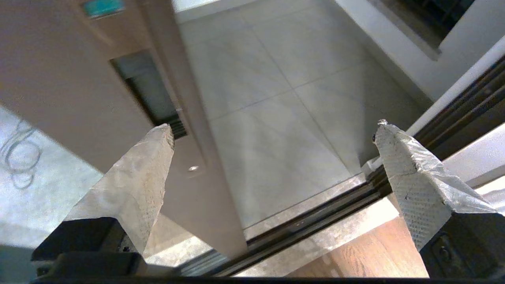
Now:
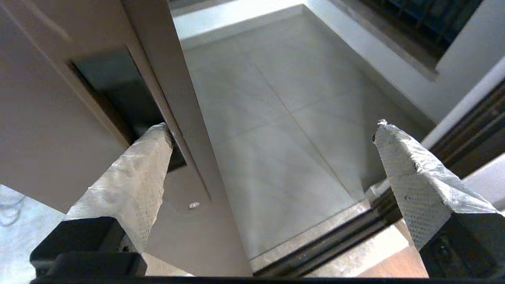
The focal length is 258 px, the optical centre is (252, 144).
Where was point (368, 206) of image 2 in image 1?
[364, 180]
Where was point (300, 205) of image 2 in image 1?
[299, 176]
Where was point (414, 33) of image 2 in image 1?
[421, 10]
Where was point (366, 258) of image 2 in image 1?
[359, 226]
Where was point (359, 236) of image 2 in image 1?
[353, 206]
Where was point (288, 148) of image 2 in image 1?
[290, 122]
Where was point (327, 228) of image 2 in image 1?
[324, 198]
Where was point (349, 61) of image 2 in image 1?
[353, 37]
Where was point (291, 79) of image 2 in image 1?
[295, 53]
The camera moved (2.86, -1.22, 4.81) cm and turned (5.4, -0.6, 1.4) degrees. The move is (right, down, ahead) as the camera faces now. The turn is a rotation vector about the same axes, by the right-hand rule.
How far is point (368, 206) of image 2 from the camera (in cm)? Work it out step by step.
Same point in image 1: (364, 180)
Lens distortion: small
Corrected for the turn = (364, 180) rotated by (-5.4, 0.6, -1.4) degrees = (370, 203)
Parallax in y = 203 - 206 = -3 px, too small to triangulate
Estimated depth ≈ 122.3 cm
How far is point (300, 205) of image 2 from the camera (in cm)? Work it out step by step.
Same point in image 1: (299, 176)
Lens distortion: small
Corrected for the turn = (299, 176) rotated by (-5.4, 0.6, -1.4) degrees = (304, 200)
Parallax in y = 200 - 205 = -5 px, too small to triangulate
Estimated depth ≈ 125.2 cm
